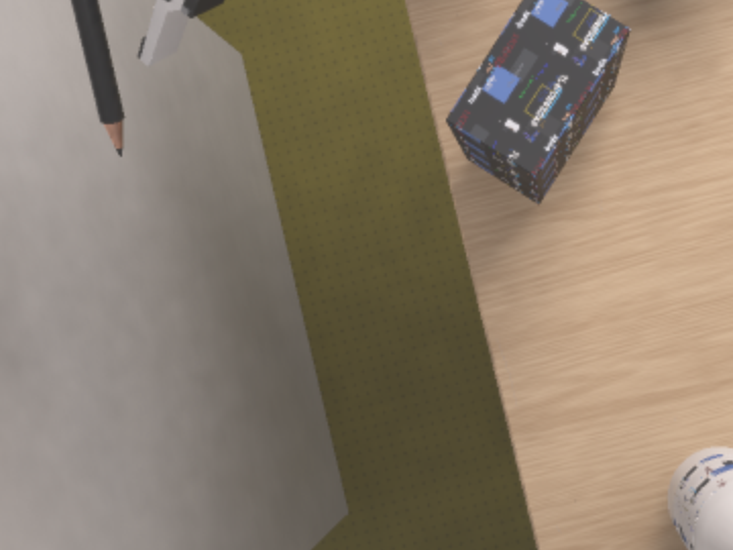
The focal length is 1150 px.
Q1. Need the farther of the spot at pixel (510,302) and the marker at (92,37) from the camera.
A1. The spot at pixel (510,302).

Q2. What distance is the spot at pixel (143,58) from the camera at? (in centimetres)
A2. 64.9 cm.

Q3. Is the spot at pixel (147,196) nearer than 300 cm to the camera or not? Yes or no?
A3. Yes.

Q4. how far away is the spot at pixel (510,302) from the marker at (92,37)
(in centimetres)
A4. 33.8 cm.

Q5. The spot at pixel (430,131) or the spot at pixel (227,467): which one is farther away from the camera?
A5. The spot at pixel (430,131).

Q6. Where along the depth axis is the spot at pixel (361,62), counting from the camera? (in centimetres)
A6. 170.6 cm.

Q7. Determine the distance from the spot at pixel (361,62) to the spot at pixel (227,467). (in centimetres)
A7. 73.6 cm.

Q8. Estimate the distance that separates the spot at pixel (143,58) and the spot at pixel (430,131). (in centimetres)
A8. 106.3 cm.

